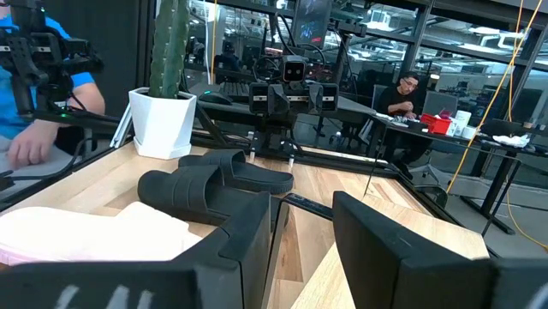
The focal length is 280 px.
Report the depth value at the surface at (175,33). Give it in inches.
22.5 inches
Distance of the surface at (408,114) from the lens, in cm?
306.7 centimetres
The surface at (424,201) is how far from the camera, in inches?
26.6 inches
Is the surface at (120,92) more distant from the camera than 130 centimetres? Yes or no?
no
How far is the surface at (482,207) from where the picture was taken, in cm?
341.1 centimetres
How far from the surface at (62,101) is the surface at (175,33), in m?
0.449 metres
